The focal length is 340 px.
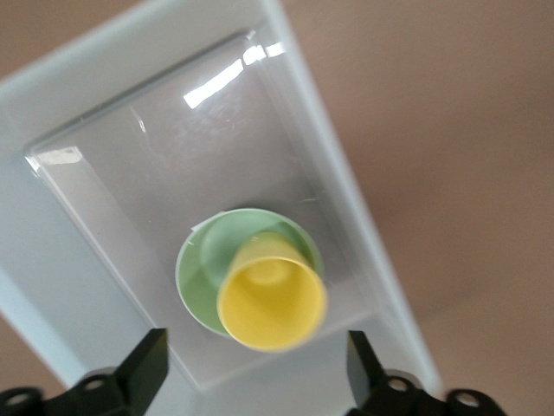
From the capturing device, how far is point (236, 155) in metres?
0.30

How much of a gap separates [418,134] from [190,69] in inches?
8.16

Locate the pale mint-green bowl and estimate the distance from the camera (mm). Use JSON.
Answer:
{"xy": [203, 269], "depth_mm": 326}

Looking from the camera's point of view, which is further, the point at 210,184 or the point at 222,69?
the point at 210,184

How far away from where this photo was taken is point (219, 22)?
23.8 centimetres

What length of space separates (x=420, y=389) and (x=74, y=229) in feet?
1.01

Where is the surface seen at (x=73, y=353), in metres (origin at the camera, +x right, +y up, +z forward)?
(-0.159, -0.109, 0.256)

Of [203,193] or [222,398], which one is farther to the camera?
[222,398]

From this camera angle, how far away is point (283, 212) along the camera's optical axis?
316mm

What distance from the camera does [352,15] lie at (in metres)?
0.27

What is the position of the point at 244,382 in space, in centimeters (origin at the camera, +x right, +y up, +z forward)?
(-3.7, -18.0, 35.2)

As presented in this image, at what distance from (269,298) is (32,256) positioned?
0.20 meters

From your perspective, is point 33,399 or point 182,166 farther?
point 182,166

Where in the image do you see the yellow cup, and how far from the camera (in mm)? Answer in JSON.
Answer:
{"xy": [273, 295], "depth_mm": 311}

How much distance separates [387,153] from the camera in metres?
0.31

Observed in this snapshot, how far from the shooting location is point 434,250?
1.105 ft

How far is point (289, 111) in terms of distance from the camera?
0.29 m

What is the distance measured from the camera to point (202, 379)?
0.36 m
